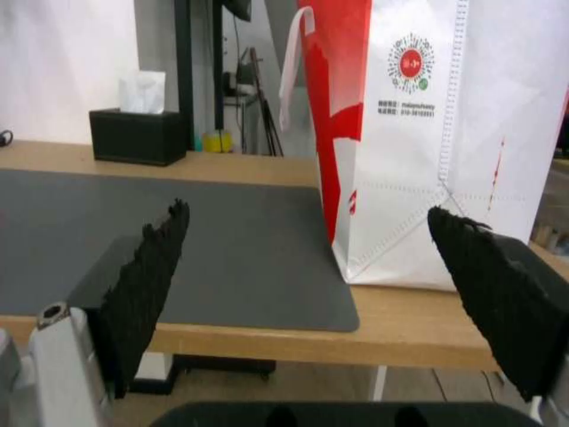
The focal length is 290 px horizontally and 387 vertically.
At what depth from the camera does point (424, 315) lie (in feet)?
1.083

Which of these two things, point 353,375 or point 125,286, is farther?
point 353,375

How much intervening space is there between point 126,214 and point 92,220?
0.051 meters

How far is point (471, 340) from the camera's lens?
305 mm

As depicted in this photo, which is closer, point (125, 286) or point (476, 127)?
point (125, 286)

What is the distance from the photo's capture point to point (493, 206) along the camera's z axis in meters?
0.317

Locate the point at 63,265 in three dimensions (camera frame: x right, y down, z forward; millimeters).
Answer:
(-283, 49, 365)

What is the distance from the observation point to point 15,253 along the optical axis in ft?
1.254

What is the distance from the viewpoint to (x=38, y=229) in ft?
1.435

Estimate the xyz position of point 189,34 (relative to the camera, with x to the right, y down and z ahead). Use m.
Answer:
(-0.318, -0.453, 0.959)

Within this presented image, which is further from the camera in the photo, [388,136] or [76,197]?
[76,197]

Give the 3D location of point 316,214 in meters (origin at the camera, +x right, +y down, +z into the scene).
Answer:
(0.061, 0.000, 0.540)

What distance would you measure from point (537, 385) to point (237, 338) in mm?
256

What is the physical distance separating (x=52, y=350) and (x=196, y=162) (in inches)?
30.35

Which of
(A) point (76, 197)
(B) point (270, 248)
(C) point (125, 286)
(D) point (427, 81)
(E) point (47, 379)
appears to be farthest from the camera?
(A) point (76, 197)

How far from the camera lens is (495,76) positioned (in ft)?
0.947

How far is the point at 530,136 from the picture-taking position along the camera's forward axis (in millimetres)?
298

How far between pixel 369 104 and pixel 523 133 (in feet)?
0.527

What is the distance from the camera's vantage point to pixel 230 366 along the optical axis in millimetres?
1278

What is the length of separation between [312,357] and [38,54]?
3.465 ft

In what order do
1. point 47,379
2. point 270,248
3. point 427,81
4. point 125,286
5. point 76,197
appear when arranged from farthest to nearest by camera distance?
point 76,197 → point 270,248 → point 427,81 → point 125,286 → point 47,379

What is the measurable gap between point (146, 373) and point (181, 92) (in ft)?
2.805

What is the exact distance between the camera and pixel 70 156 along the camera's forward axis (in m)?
0.771
